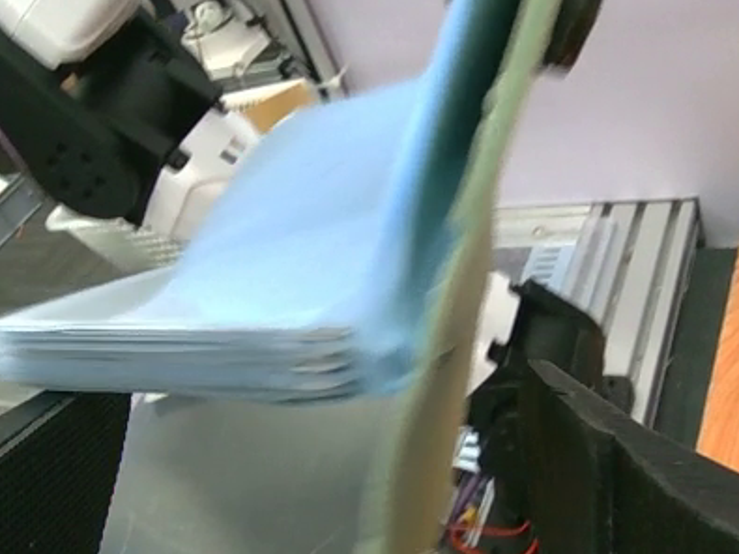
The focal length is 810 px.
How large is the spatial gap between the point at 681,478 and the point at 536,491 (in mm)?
50

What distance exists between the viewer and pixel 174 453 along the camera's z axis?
0.682 meters

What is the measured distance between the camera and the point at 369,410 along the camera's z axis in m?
0.640

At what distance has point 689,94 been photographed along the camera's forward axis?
62.8cm

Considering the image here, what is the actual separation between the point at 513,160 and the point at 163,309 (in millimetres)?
656

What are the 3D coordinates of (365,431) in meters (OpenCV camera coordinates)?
(-0.003, 0.119, 0.623)

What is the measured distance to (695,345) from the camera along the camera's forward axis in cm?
58.6

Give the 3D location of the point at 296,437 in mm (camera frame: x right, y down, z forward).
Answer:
(-59, 128, 645)

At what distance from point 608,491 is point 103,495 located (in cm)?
8.2

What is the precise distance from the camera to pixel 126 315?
4.57 inches

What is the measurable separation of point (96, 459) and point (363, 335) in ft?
0.205

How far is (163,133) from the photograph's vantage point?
39.5cm

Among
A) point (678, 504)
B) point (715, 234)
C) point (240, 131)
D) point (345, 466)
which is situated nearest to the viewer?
point (678, 504)

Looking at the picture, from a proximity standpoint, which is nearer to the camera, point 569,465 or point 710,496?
point 710,496

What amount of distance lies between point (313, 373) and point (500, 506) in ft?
1.452

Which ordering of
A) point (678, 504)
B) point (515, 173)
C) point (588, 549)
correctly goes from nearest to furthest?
point (678, 504) < point (588, 549) < point (515, 173)

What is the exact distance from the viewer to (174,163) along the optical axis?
1.274 ft

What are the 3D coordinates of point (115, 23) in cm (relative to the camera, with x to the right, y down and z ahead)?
(-11.2, -11.1, 35.0)

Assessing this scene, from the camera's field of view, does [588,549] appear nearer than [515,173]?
Yes

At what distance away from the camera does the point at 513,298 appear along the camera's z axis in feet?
1.422

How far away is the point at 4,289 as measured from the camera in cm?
306.4

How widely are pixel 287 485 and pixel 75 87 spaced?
0.347m

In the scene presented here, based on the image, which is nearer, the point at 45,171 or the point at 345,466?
the point at 45,171
